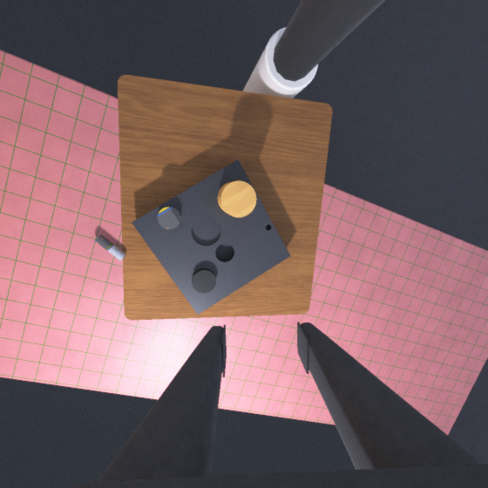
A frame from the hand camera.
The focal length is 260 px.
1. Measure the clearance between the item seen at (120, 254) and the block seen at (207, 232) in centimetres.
4.5
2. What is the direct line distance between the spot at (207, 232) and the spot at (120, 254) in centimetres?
14.7
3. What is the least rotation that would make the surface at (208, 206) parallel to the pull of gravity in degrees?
90
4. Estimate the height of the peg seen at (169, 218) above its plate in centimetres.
1.3
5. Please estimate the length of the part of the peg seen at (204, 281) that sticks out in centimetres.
1.2
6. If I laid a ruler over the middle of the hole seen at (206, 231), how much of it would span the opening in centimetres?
4.8
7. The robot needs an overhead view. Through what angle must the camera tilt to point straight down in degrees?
16
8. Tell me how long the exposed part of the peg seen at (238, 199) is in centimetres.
5.0
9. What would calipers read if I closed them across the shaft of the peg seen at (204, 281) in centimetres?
4.0
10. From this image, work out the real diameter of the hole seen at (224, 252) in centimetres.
3.2
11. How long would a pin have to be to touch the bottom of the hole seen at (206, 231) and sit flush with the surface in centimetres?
0.7
